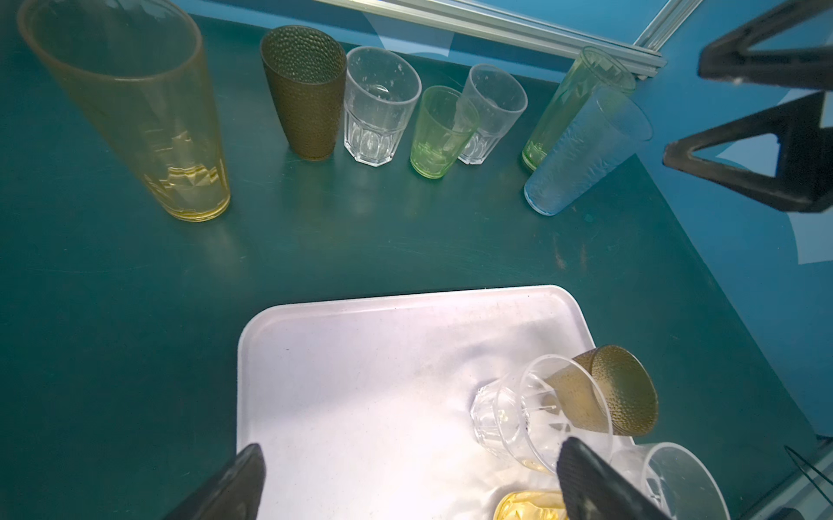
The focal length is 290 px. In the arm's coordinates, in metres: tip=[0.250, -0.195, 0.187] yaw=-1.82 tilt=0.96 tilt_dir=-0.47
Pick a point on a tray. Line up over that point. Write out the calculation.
Tray: pixel (360, 376)
Spot straight below the gripper: (343, 448)
Gap right in the picture ≈ 0.010 m
Gap up in the picture ≈ 0.055 m
Picture right, in the arm's axes = (cos(yaw), sin(yaw)) = (cos(-1.82), sin(-1.82)) = (-0.247, -0.969)
Picture up, in the arm's axes = (-sin(yaw), cos(yaw)) = (0.969, -0.247)
Move = gap right × picture right + gap up × picture up = 0.010 × (-0.247, -0.969) + 0.055 × (0.969, -0.247) = (0.051, -0.023) m
Target = tip + move = (0.250, -0.195) + (0.051, -0.023) = (0.301, -0.218) m
Length of the move = √(0.051² + (-0.023)²) = 0.056 m
Lined up already (within 0.02 m)? 0.056 ≥ 0.02, so no
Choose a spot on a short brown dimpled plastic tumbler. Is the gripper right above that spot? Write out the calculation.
Short brown dimpled plastic tumbler: pixel (305, 58)
Spot straight below the gripper: (343, 448)
Gap right in the picture ≈ -0.079 m
Gap up in the picture ≈ 0.332 m
Picture right, in the arm's axes = (cos(yaw), sin(yaw)) = (cos(-1.82), sin(-1.82)) = (-0.247, -0.969)
Picture up, in the arm's axes = (-sin(yaw), cos(yaw)) = (0.969, -0.247)
Move = gap right × picture right + gap up × picture up = -0.079 × (-0.247, -0.969) + 0.332 × (0.969, -0.247) = (0.341, -0.005) m
Target = tip + move = (0.250, -0.195) + (0.341, -0.005) = (0.591, -0.200) m
Length of the move = √(0.341² + (-0.005)²) = 0.341 m
Lined up (within 0.02 m)? 0.341 ≥ 0.02, so no
